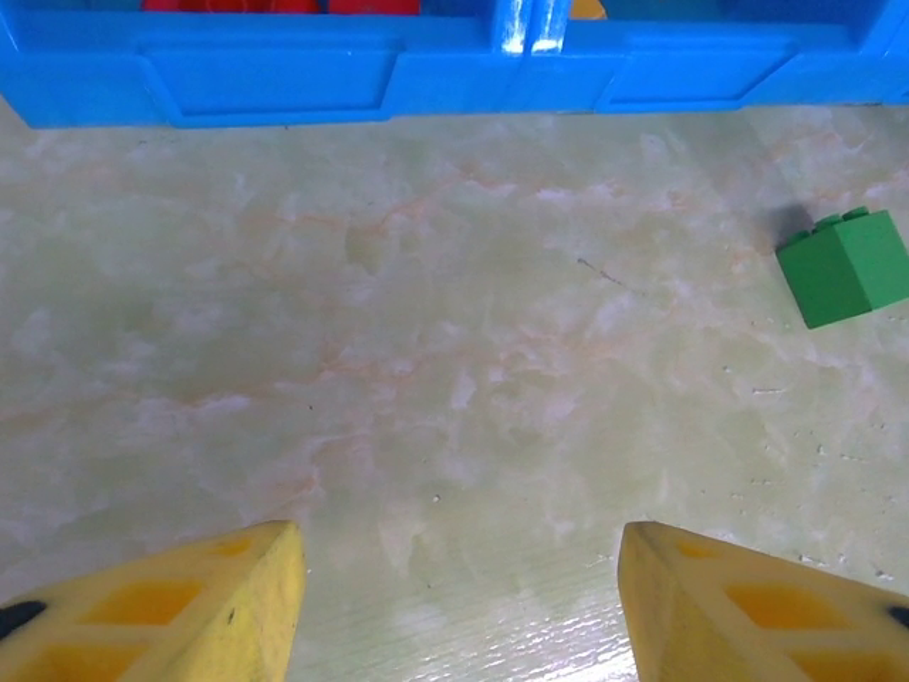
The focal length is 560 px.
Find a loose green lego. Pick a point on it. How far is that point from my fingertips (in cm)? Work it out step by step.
Where the fingertips would meet: at (460, 515), depth ≈ 9.5 cm
Loose green lego: at (842, 267), depth ≈ 22.8 cm
Forward = object depth − fingertip depth = 22.8 − 9.5 = 13.3 cm
Right of the fingertips ≈ 15.9 cm
Down from the fingertips ≈ -6.0 cm
Straight-line distance = √(forward² + right² + down²) = √(13.3² + 15.9² + (-6.0)²) = 21.6 cm
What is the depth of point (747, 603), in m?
0.069
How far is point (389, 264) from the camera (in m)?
0.212
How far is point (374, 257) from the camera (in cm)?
21.1
